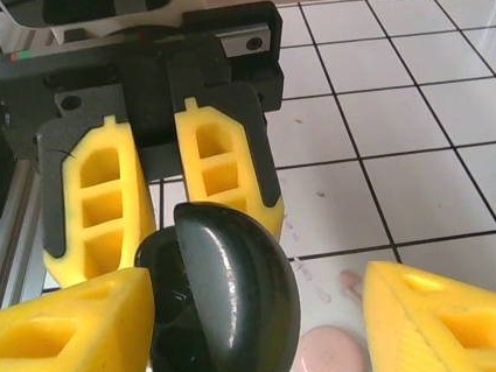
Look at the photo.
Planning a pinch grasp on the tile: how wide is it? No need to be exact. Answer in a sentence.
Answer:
That'd be about 9 centimeters.
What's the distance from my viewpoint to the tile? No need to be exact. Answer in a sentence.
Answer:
Its depth is about 43 centimeters.
